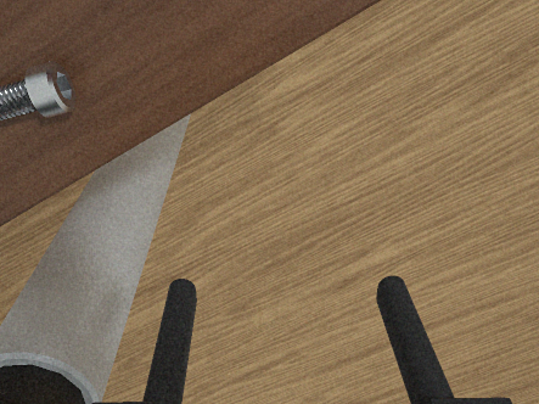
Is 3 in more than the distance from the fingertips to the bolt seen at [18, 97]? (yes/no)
no
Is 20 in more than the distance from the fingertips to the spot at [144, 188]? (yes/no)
yes
